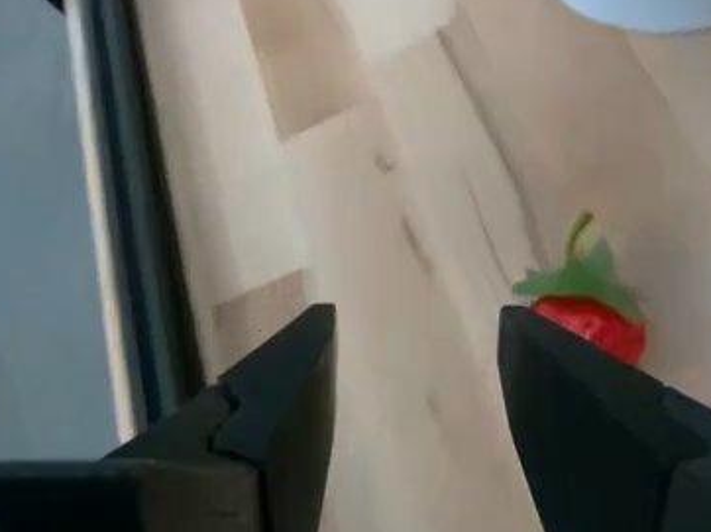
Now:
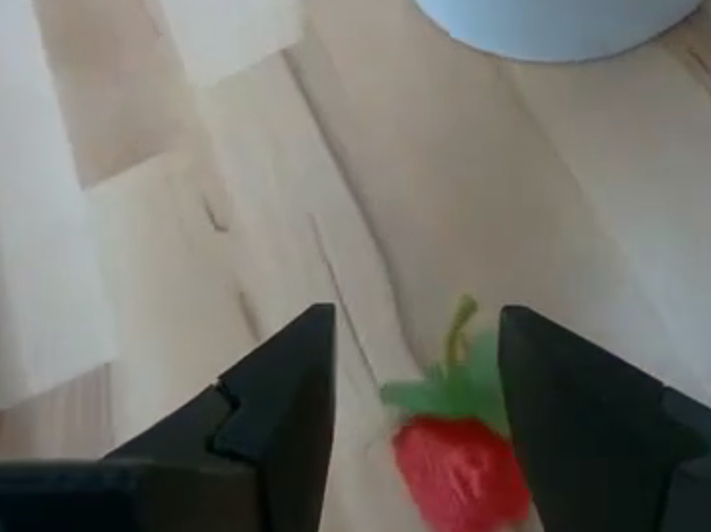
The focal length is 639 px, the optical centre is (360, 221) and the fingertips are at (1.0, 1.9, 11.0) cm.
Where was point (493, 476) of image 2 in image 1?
[603, 336]
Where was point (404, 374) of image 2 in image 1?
[532, 275]
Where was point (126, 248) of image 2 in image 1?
[314, 185]
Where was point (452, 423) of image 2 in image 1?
[572, 300]
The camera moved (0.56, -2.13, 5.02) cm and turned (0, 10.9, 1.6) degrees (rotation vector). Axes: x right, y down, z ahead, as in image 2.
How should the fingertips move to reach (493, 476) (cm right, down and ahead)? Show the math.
In image 1: (603, 336)
Lens distortion: small
Without the rotation = (603, 336) rotated by (0, -10.9, -1.6) degrees = (475, 325)
Parallax in y = 325 − 476 = -151 px
Pixels from centre = 325 − 221 = 104 px
Depth = (focal length × move down − pixels from centre × move ahead) / parallax = (639 × (-2.13) − 104 × 5.02) / (-151) = (-1361.07 − 522.08) / (-151) = -1883.15 / (-151) = 12.5 cm
Right of the camera = (x − centre x) × depth / focal length = (493 − 360) × 12.5 / 639 = 2.6 cm
Down from the camera = (y − centre y) × depth / focal length = (476 − 221) × 12.5 / 639 = 5.0 cm
Offset = (right, down, depth) − fingertips = (2.6, 5.0, 12.5) − (1.0, 1.9, 11.0) = (1.6, 3.1, 1.5) cm
Is that point where the fingertips would close? no
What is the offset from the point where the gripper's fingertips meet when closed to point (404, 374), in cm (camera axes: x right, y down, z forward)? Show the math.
In image 1: (532, 275)
Lens distortion: small
Without the rotation = (532, 275) rotated by (0, -10.9, -1.6) degrees = (408, 270)
Parallax in y = 270 − 374 = -104 px
Pixels from centre = 270 − 221 = 49 px
Depth = (focal length × move down − pixels from centre × move ahead) / parallax = (639 × (-2.13) − 49 × 5.02) / (-104) = (-1361.07 − 245.98) / (-104) = -1607.05 / (-104) = 15.5 cm
Right of the camera = (x − centre x) × depth / focal length = (404 − 360) × 15.5 / 639 = 1.1 cm
Down from the camera = (y − centre y) × depth / focal length = (374 − 221) × 15.5 / 639 = 3.7 cm
Offset = (right, down, depth) − fingertips = (1.1, 3.7, 15.5) − (1.0, 1.9, 11.0) = (0.1, 1.8, 4.5) cm
Is that point where the fingertips would close? no
